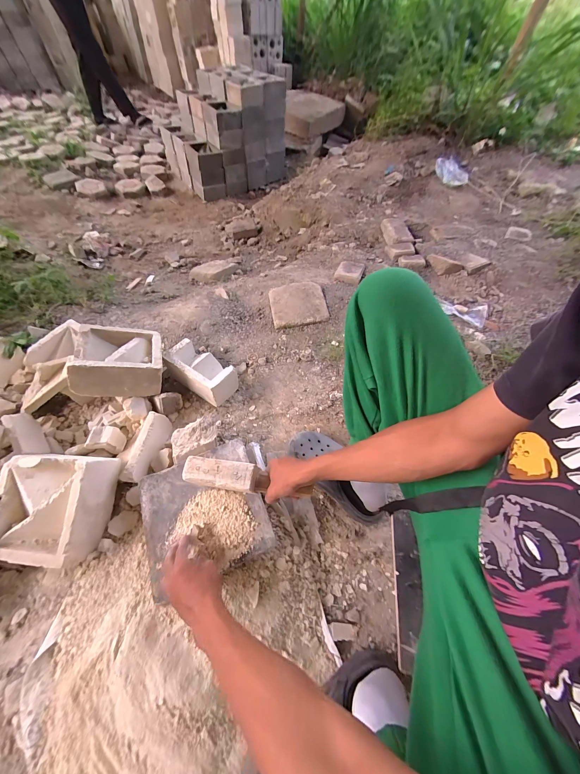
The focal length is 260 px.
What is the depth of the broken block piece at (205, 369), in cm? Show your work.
Edges: (168, 349), (233, 395)
Actual size ≈ 24.3 cm
Size in pixels = √((233 - 168)² + (395 - 349)²) = 80 px
Distance from the camera = focal length · actual size / size in pixels = 260 · 24.3 / 80 = 79.0 cm
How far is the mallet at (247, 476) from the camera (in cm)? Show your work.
Edges: (182, 469), (312, 487)
Actual size ≈ 25.1 cm
Size in pixels = √((312 - 182)² + (487 - 469)²) = 131 px
Distance from the camera = focal length · actual size / size in pixels = 260 · 25.1 / 131 = 49.8 cm
